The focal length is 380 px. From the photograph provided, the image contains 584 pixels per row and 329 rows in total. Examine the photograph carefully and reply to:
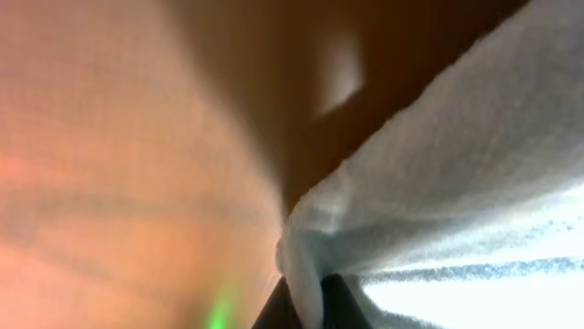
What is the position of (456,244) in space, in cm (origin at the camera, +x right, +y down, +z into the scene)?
(3.4, 1.7, 7.6)

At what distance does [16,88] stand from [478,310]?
11.7 centimetres

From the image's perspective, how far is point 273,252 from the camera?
9.7 centimetres

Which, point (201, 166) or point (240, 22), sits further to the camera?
point (201, 166)

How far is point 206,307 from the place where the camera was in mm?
132

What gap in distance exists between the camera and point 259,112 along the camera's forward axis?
0.210 ft

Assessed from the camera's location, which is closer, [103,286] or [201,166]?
[201,166]

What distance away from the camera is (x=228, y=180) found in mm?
79

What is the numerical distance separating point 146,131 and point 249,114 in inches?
0.85

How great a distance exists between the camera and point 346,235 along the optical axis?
0.265 ft

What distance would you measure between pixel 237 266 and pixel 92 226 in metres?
0.040

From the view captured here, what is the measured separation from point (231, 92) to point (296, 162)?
0.060ft

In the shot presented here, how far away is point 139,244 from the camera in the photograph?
0.347 feet

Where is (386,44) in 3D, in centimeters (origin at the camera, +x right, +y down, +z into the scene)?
(1.3, -1.7, 5.2)

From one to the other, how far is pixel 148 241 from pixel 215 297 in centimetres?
3.3

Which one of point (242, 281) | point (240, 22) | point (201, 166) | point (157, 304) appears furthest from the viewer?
point (157, 304)

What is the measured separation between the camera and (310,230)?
0.082m

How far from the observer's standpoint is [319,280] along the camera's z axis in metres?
0.083

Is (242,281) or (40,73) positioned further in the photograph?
(242,281)

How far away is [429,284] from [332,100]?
56 millimetres

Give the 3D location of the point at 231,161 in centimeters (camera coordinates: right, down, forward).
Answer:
(-1.2, -0.1, 7.4)

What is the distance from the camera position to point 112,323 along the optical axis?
0.527 feet

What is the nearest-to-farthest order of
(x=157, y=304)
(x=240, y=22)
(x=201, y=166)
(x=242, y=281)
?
(x=240, y=22), (x=201, y=166), (x=242, y=281), (x=157, y=304)
